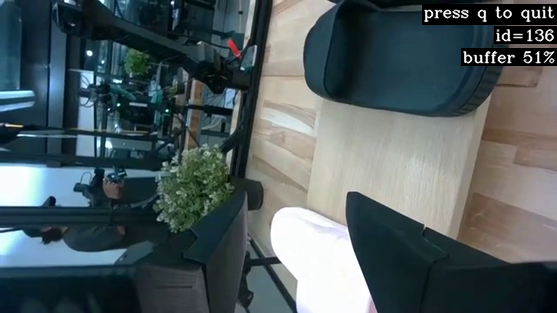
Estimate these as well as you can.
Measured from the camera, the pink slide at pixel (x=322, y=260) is 241 mm away.
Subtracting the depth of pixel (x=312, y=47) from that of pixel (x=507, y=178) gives -99 mm.
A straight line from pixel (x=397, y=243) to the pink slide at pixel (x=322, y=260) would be 182 mm long.
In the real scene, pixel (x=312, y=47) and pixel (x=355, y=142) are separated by 116 mm, point to point.
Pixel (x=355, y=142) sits 312 mm from the camera.
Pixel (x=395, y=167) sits 261 mm from the camera.
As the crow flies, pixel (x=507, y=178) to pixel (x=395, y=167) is 81 mm.
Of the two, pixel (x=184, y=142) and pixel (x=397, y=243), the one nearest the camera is pixel (x=397, y=243).
